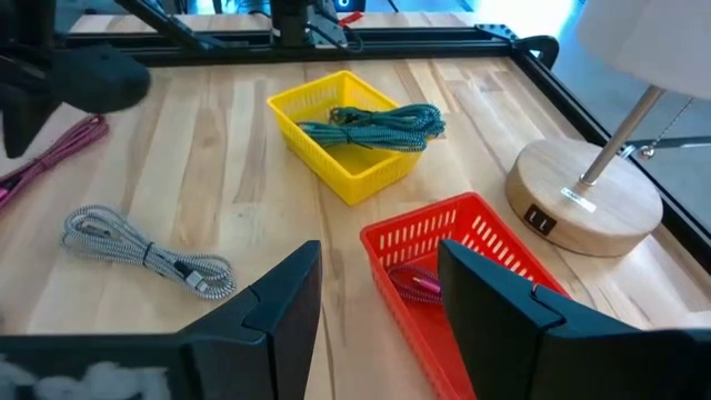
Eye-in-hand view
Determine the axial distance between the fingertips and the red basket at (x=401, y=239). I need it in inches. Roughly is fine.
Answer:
7 in in the pointing direction.
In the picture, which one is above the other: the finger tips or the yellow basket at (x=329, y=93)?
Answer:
The yellow basket at (x=329, y=93) appears above the finger tips in the picture.
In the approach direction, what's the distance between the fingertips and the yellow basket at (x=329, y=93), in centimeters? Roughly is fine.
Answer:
Approximately 36 cm.
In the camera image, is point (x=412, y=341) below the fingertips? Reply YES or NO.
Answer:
YES.
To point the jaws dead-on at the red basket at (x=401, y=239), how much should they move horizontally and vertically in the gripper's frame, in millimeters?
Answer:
Move the gripper 28 mm to the right and 80 mm down.
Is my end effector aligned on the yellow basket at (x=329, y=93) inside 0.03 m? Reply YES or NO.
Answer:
NO
